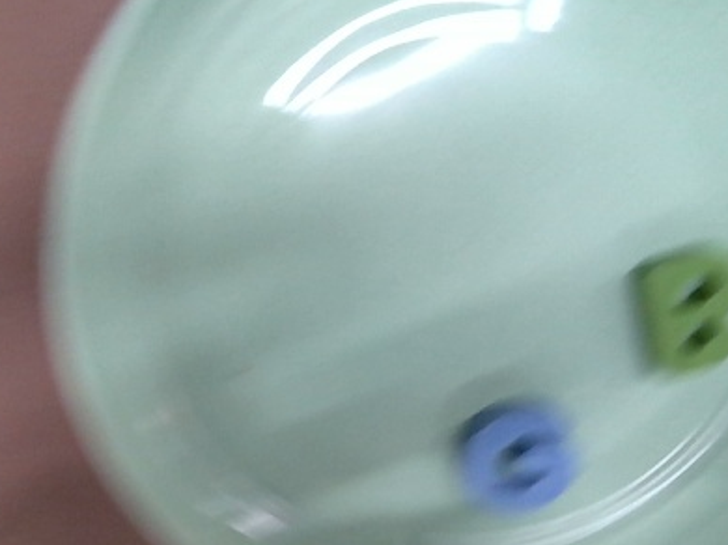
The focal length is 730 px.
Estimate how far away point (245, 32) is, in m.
0.164
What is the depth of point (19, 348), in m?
0.194
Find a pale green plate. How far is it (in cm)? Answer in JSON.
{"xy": [320, 187], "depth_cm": 17.9}
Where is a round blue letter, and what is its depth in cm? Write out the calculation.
Location: (521, 458)
Opposite edges: (460, 471), (570, 443)
Apparent size = sqrt((570 - 460)^2 + (471 - 443)^2) = 114 px
Actual size: about 3.0 cm
Depth = focal length * actual size / apparent size = 730 * 3.0 / 114 = 19.2 cm
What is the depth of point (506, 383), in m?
0.194
